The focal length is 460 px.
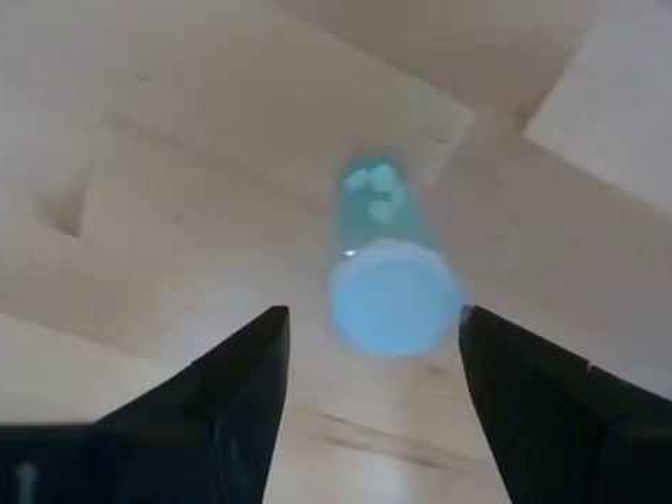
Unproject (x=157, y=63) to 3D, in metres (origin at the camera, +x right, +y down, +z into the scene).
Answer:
(-0.052, -0.054, 0.130)

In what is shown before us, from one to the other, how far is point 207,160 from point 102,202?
42 mm

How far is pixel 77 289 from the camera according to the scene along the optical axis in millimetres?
175

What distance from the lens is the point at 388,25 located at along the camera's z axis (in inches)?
4.82

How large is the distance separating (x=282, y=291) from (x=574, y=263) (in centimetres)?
10.7

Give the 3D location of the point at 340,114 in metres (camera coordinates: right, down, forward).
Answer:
(0.001, -0.041, 0.136)

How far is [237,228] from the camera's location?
0.158 m

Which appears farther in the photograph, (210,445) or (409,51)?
(409,51)

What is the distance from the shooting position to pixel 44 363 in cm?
19.8

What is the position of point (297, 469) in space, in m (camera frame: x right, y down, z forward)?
(-0.020, 0.112, 0.232)

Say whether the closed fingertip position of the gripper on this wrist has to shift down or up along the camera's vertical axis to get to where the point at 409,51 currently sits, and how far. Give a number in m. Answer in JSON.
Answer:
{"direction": "up", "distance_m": 0.074}

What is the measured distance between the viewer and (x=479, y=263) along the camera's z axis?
0.162 m

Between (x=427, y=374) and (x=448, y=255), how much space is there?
60 millimetres

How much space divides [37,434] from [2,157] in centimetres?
14.9

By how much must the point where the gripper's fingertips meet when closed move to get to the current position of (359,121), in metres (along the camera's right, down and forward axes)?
(-0.004, -0.057, 0.027)

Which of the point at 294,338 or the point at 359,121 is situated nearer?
the point at 359,121

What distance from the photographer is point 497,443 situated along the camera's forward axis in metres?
0.094

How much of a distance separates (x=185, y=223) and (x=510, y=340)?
0.115m

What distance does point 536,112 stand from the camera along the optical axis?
0.133m

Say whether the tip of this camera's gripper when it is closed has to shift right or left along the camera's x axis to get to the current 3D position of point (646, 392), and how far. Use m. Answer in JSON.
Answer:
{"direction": "right", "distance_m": 0.034}

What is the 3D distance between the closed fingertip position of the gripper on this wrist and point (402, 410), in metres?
0.112

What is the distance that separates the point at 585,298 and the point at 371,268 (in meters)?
0.119

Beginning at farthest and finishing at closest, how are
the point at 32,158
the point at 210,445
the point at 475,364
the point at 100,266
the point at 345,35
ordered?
the point at 100,266, the point at 32,158, the point at 345,35, the point at 475,364, the point at 210,445

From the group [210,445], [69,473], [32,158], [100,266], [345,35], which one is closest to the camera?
[69,473]

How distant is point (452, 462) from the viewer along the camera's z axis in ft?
0.736

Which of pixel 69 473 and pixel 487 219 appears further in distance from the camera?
pixel 487 219

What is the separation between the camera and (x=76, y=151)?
145mm
